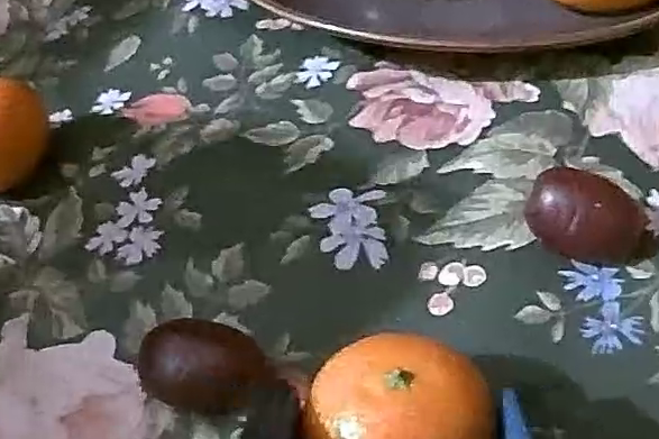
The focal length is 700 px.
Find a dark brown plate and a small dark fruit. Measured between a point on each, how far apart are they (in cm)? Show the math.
Dark brown plate: pixel (372, 0), depth: about 22.8 cm
Small dark fruit: pixel (578, 213), depth: about 14.7 cm
Difference in the image plane: about 8.9 cm
Depth difference = 22.8 - 14.7 = 8.1 cm
Straight-line distance = sqrt(difference in the image plane^2 + depth difference^2) = sqrt(8.9^2 + 8.1^2) = 12.0 cm
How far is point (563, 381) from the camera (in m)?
0.13
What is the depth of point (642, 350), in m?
0.14
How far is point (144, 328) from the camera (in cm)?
15.3
